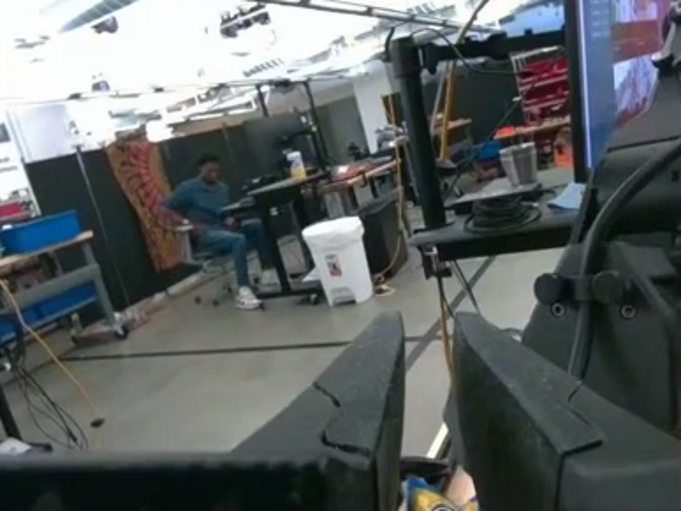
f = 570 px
**Question:** Find the depth of the spot at pixel (636,16). Measure in m. No need to be exact.
**Answer:** 1.0 metres

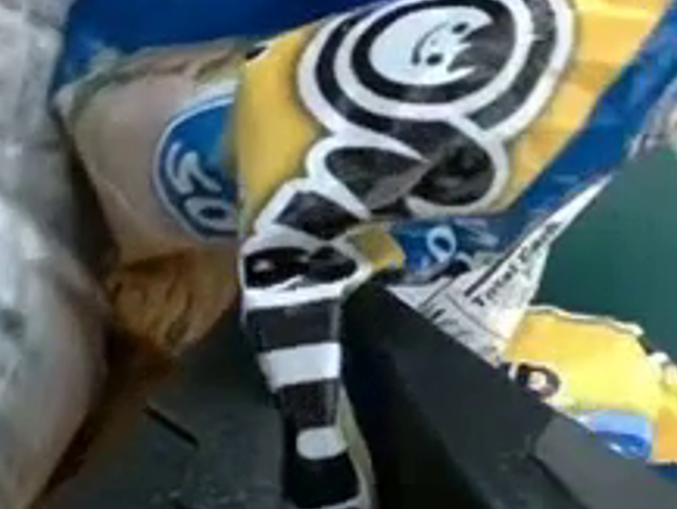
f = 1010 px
**Question:** Find the depth of the spot at pixel (347,279). Measure in m. No need to be exact.
**Answer:** 0.1 metres

